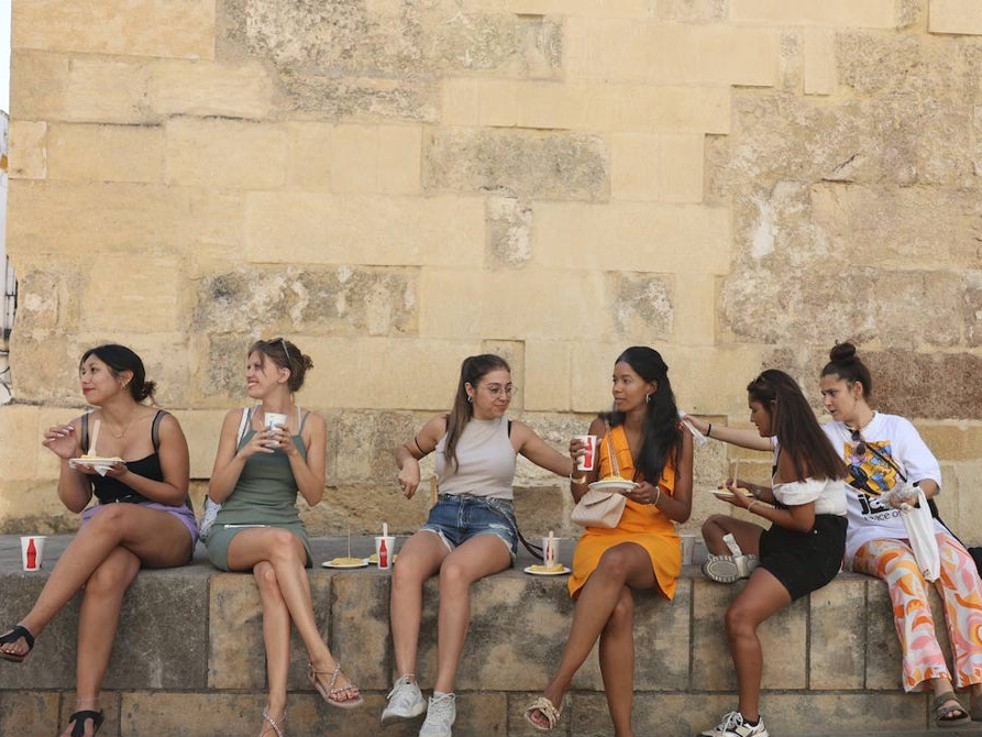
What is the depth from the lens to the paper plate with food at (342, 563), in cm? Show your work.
Edge pixels: (321, 563), (370, 563)
Real size across the view ≈ 19.5 cm
Apparent size = 370 - 321 = 49 px
Focal length ≈ 1040 px
Depth = focal length · real size / apparent size = 1040 · 19.5 / 49 = 413.9 cm
